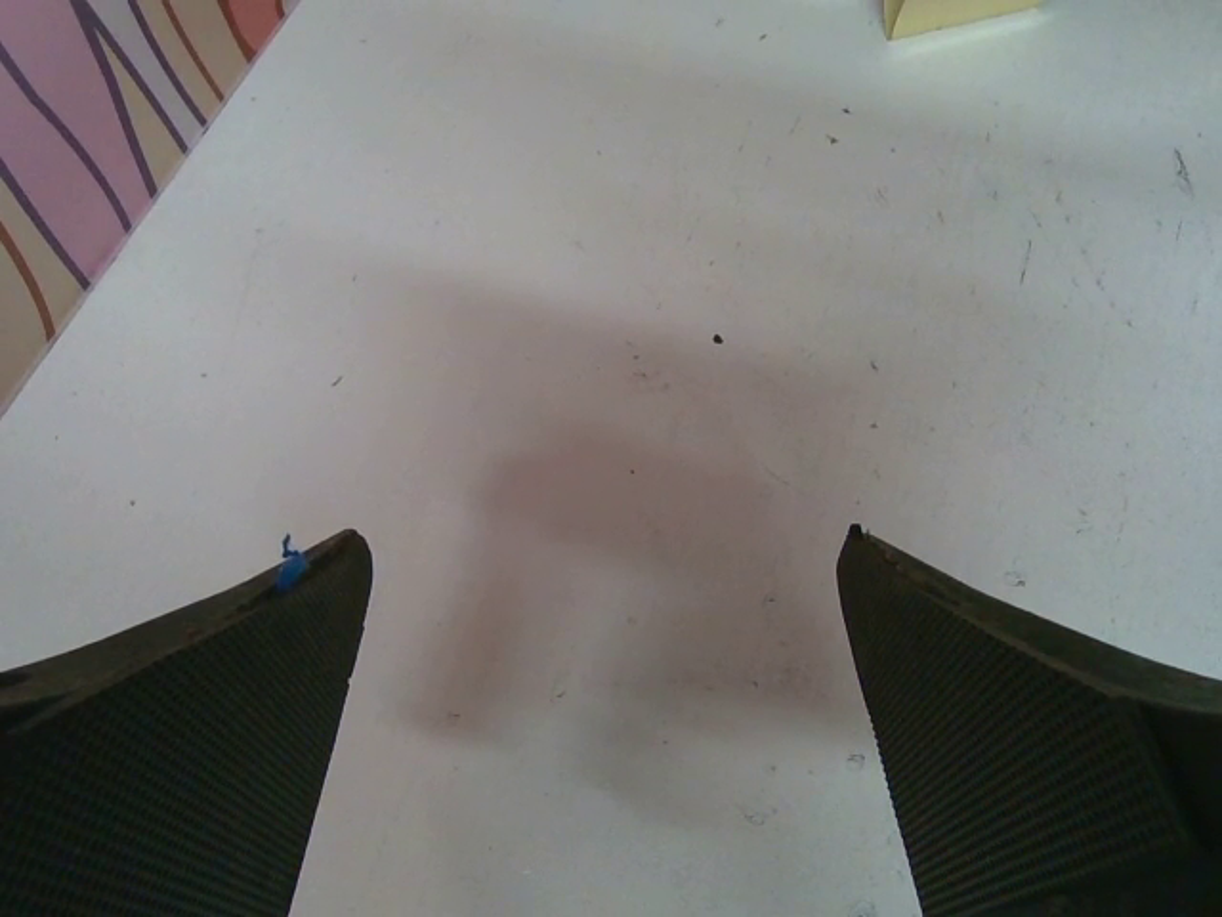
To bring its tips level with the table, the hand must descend 4.4 cm.
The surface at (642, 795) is 0.0 cm above the table.
